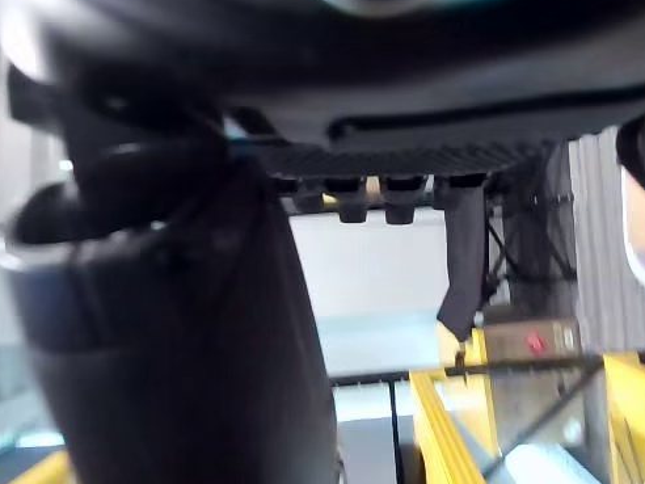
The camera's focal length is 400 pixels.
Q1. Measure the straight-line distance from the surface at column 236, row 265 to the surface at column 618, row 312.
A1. ~1494 millimeters

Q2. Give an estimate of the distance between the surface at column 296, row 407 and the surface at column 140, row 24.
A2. ~57 millimeters

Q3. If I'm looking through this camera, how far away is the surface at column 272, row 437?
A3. ~60 millimeters

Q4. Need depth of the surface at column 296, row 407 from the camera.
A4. ~64 millimeters

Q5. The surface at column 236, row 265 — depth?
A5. ~55 millimeters

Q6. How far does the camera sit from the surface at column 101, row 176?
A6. ~53 millimeters

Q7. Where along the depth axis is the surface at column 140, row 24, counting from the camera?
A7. ~46 millimeters

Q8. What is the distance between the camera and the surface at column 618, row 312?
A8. ~1199 millimeters

